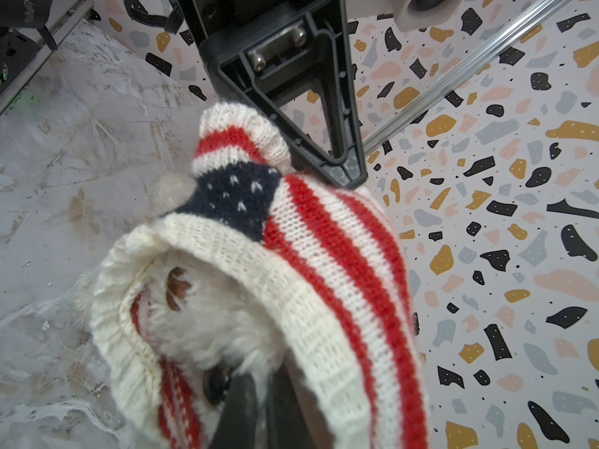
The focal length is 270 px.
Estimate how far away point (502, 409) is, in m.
0.45
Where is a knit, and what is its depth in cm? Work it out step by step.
Location: (295, 241)
Opposite edges: (259, 115), (259, 399)
Size in the image = 399 - 115 = 284 px
Actual size ≈ 9.2 cm
Distance from the camera = focal length × actual size / size in the image = 270 × 9.2 / 284 = 8.7 cm
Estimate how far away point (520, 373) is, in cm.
45.0
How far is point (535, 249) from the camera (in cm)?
48.8
